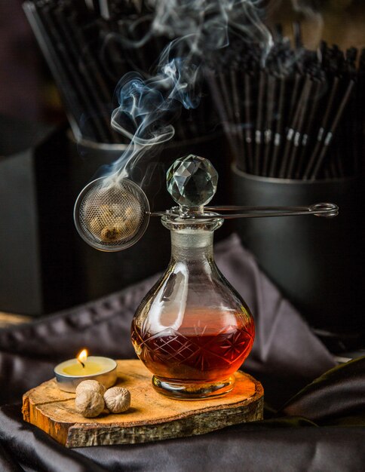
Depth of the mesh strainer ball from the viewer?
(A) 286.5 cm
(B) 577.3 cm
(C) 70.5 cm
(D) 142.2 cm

C

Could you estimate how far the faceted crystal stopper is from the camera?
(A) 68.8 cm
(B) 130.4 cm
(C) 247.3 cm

A

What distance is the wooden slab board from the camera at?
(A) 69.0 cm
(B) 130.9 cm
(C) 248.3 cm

A

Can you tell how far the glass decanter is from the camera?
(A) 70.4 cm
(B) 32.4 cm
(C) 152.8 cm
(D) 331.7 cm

A

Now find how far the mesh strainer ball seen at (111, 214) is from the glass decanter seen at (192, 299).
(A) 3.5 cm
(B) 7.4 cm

B

